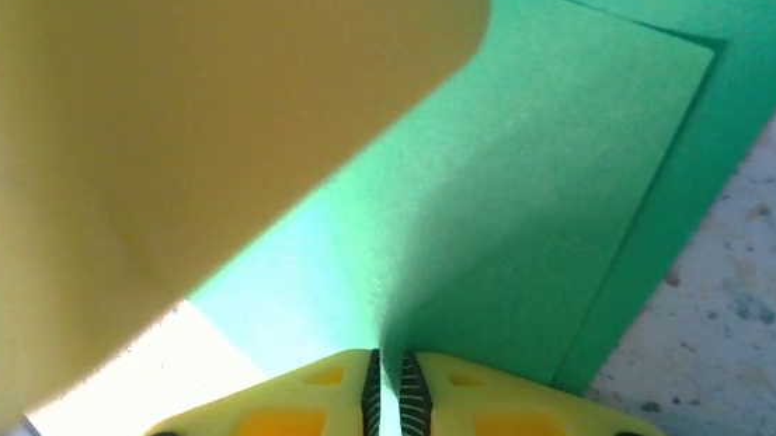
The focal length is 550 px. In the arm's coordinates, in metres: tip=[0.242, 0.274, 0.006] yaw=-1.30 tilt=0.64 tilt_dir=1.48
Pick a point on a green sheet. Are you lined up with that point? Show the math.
Green sheet: pixel (465, 237)
Going straight down, the gripper lands at: (400, 372)
Gap right in the picture ≈ 0.012 m
Gap up in the picture ≈ 0.027 m
Picture right, in the arm's axes = (cos(yaw), sin(yaw)) = (cos(-1.30), sin(-1.30)) = (0.267, -0.964)
Picture up, in the arm's axes = (-sin(yaw), cos(yaw)) = (0.964, 0.267)
Move = gap right × picture right + gap up × picture up = 0.012 × (0.267, -0.964) + 0.027 × (0.964, 0.267) = (0.029, -0.004) m
New position = tip + move = (0.242, 0.274) + (0.029, -0.004) = (0.271, 0.270) m
Distance to move = √(0.029² + (-0.004)²) = 0.029 m
Lined up (within 0.02 m)? 0.029 ≥ 0.02, so no
